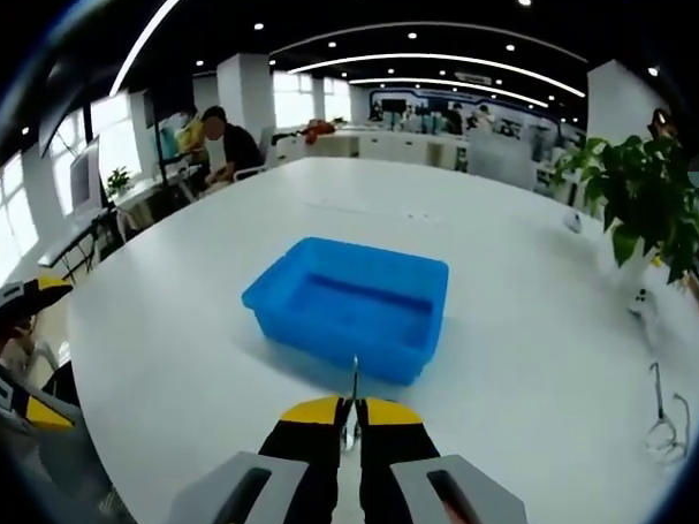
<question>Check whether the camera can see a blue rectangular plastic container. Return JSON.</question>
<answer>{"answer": true}</answer>
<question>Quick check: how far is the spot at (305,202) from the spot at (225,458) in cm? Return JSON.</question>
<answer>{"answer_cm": 51.8}</answer>
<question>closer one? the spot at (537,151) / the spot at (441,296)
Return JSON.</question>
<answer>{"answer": "spot at (441,296)"}</answer>
